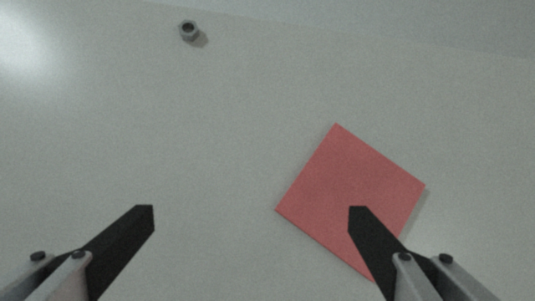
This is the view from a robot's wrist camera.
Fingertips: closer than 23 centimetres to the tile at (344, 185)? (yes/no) Yes
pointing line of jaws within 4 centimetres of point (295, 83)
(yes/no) No
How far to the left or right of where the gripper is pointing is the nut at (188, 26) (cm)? 7.7 to the left
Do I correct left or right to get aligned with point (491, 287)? right
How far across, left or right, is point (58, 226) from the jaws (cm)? 17.2 to the left
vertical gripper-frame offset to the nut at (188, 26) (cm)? 13.8 up
